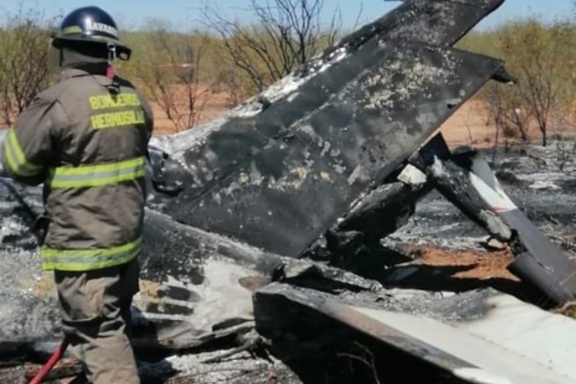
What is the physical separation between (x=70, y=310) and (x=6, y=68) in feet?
49.0

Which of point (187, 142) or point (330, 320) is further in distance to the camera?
point (187, 142)

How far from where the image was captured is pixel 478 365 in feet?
10.7

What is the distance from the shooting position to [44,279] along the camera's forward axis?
451 centimetres

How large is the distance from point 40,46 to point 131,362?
14.8 metres

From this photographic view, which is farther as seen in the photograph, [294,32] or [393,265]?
[294,32]

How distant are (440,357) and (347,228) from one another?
293 cm

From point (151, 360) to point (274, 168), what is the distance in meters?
1.40

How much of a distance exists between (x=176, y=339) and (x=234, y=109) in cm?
191

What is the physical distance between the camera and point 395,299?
455 centimetres

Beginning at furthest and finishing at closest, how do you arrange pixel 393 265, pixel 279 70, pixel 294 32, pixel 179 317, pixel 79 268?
pixel 279 70
pixel 294 32
pixel 393 265
pixel 179 317
pixel 79 268

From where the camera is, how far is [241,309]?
4342mm

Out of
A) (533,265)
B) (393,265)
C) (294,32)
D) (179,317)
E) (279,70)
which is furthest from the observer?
(279,70)

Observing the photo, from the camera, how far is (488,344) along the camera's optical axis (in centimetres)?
381

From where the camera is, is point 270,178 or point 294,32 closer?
point 270,178

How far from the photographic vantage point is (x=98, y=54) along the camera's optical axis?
146 inches

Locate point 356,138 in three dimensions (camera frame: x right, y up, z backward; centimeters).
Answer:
(43, 34, -524)

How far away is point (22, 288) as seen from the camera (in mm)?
4472

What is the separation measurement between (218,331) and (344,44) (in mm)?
2464

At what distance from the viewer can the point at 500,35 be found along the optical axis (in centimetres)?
1925

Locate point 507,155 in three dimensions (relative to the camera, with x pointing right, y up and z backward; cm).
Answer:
(369, 62, -1390)

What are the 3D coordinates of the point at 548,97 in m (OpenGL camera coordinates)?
(5.11, 1.86, -16.14)

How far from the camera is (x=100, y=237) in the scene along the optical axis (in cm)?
358
